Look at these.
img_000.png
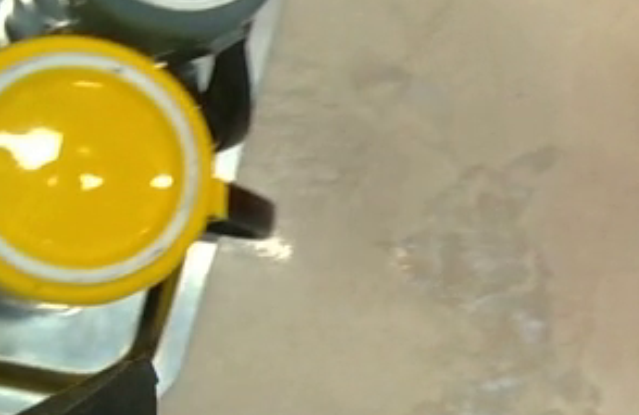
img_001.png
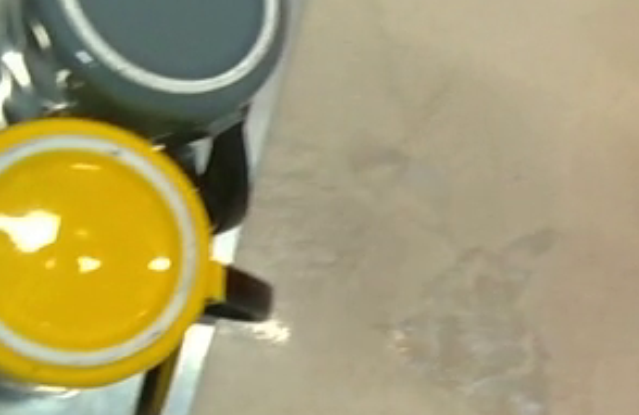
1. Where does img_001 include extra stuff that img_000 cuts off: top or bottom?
top
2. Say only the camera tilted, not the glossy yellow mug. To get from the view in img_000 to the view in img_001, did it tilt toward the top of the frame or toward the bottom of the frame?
toward the top of the frame
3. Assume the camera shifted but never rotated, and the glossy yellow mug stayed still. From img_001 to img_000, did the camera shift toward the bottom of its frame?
yes
